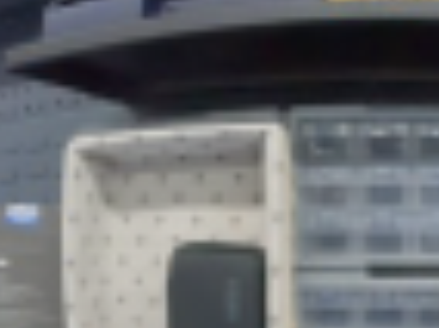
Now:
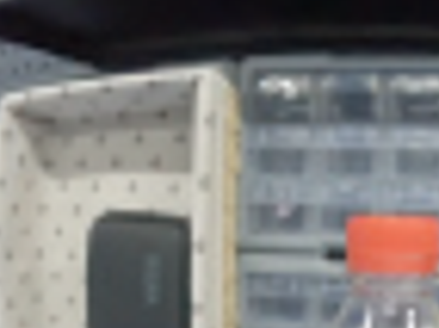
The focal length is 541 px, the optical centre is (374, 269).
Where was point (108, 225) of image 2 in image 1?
[188, 255]
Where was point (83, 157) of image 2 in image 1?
[145, 194]
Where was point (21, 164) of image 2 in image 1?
[89, 200]
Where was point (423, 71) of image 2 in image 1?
out of view
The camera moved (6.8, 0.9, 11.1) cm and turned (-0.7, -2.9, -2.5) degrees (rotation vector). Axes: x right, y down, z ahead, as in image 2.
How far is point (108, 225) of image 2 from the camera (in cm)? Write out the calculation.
In image 1: (188, 255)
Lens distortion: too large to triangulate
Depth by eye ≈ 41.8 cm
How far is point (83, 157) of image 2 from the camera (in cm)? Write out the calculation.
In image 1: (145, 194)
Lens distortion: too large to triangulate
Depth by eye ≈ 49.8 cm
